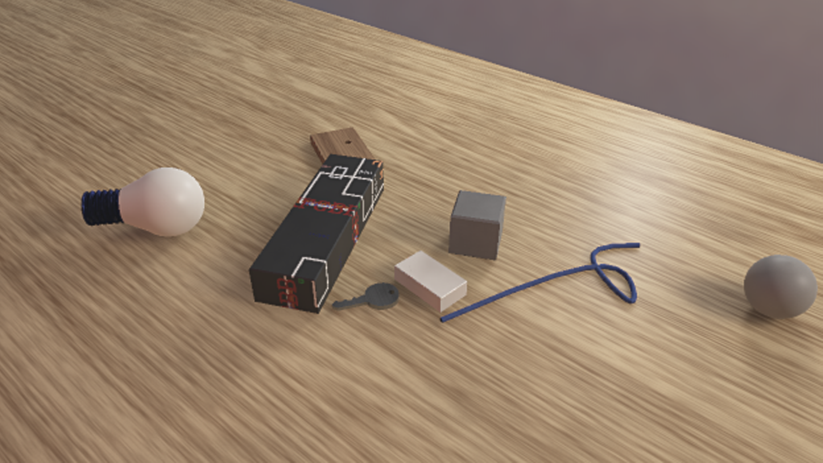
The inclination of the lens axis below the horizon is 37°.
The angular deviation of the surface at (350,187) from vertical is 90°.
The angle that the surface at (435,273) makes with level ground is 0°.
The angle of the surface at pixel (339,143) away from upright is 89°.
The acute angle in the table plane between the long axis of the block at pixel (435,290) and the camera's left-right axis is 47°.
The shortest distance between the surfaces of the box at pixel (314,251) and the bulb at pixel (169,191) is 6.7cm.
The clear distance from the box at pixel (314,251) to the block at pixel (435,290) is 3.8cm.
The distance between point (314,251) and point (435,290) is 8.2cm.
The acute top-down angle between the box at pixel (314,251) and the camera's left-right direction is 76°.
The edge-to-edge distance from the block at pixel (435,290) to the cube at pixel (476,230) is 2.2cm.
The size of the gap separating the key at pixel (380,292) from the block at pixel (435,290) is 0.7cm.
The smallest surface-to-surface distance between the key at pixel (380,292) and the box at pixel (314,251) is 0.6cm.
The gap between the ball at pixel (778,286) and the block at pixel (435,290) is 17.4cm.
